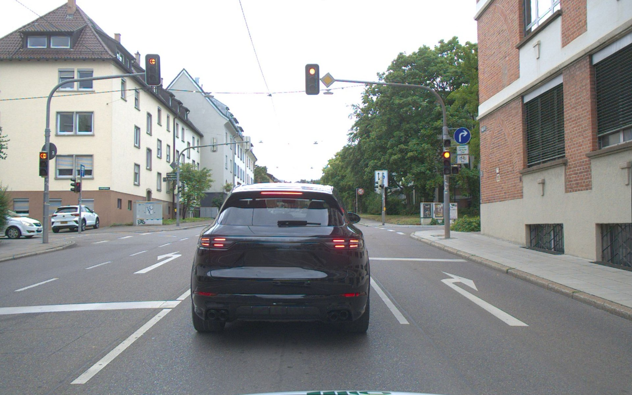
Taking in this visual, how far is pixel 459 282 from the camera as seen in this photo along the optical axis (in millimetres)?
9963

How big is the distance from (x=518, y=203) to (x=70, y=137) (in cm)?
3144

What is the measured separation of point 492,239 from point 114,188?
28.1 meters

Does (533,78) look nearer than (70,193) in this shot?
Yes

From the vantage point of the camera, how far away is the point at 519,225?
16506 millimetres

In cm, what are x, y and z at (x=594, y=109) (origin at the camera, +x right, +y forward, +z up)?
(629, 1225, 187)

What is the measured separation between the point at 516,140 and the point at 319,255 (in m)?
12.9

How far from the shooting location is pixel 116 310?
285 inches

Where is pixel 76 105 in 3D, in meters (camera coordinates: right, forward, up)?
(-17.03, 37.02, 5.91)

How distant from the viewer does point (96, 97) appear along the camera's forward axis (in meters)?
37.1

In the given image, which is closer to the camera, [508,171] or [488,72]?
[508,171]

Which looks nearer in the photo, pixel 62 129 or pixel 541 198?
pixel 541 198

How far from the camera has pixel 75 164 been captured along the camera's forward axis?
36.8 metres

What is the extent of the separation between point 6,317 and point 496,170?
611 inches

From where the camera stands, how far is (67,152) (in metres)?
36.9

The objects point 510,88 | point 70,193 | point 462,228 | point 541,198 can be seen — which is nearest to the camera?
point 541,198

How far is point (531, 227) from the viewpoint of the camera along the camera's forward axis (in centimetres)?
1585

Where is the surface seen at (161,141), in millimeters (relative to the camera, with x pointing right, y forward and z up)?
(-14899, 49627, 4746)

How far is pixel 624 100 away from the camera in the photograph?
11.2 metres

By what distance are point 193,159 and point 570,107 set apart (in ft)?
179

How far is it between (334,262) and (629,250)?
8.40 metres

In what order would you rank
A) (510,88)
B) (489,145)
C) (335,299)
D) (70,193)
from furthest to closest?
(70,193)
(489,145)
(510,88)
(335,299)

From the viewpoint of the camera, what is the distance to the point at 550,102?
47.8ft
